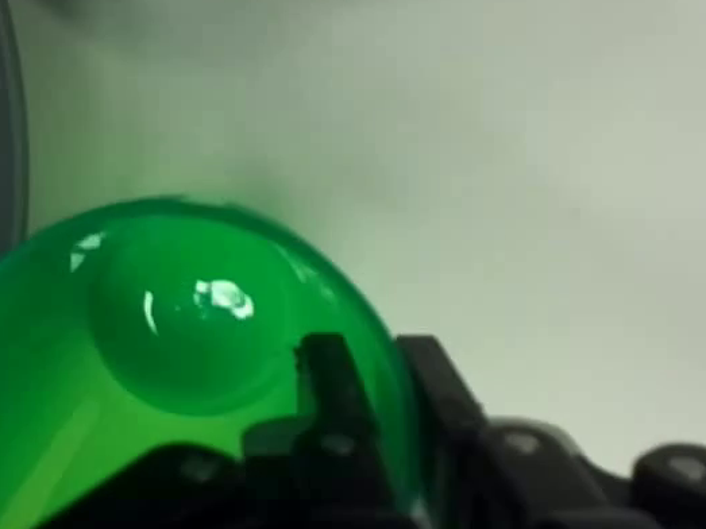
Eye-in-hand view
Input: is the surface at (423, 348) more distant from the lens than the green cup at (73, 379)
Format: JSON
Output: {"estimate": false}
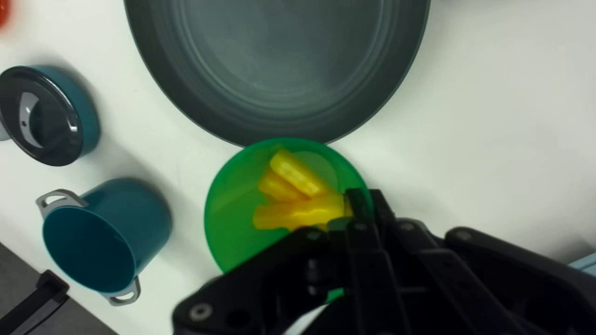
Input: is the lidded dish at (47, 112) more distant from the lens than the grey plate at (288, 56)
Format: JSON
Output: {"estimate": true}
